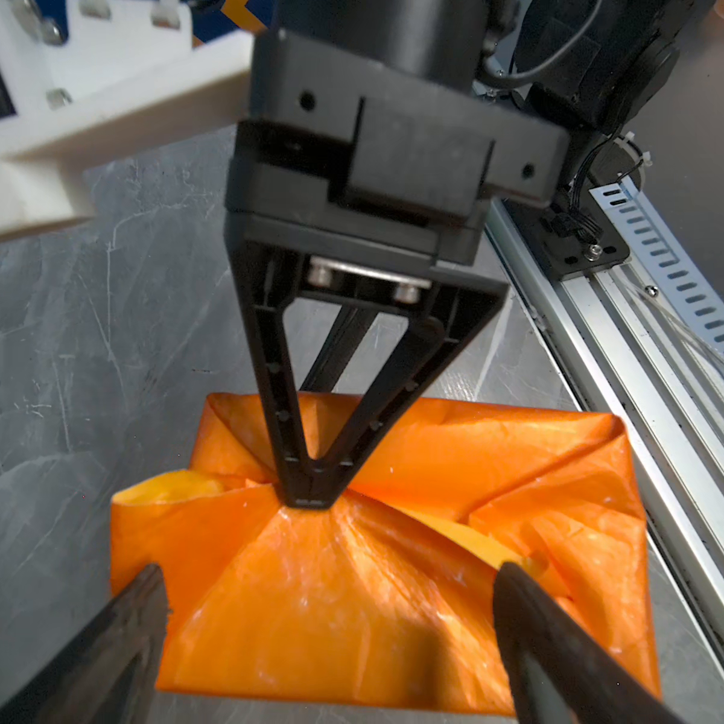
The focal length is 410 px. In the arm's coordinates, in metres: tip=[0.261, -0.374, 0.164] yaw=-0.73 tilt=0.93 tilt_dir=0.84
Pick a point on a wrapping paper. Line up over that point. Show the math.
Wrapping paper: pixel (336, 604)
Going straight down, the gripper lands at: (336, 581)
Offset right in the picture ≈ 0.000 m
Offset up in the picture ≈ -0.006 m
Picture right, in the arm's axes = (cos(yaw), sin(yaw)) = (cos(-0.73), sin(-0.73)) = (0.745, -0.667)
Picture up, in the arm's axes = (-sin(yaw), cos(yaw)) = (0.667, 0.745)
Move = offset right · picture right + offset up · picture up = 0.000 · (0.745, -0.667) + (-0.006) · (0.667, 0.745) = (-0.004, -0.004) m
New position = tip + move = (0.261, -0.374) + (-0.004, -0.004) = (0.257, -0.378) m
Length of the move = √((-0.004)² + (-0.004)²) = 0.006 m
Lined up to begin with (within 0.02 m)? 0.006 < 0.02, so yes
